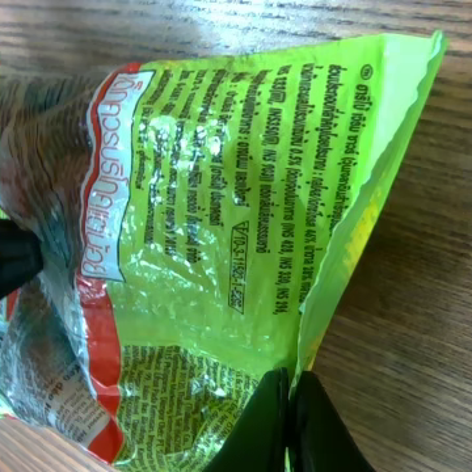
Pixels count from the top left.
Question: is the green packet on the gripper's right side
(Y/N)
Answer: N

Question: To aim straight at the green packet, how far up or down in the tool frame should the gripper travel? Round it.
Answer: Should be 5cm up.

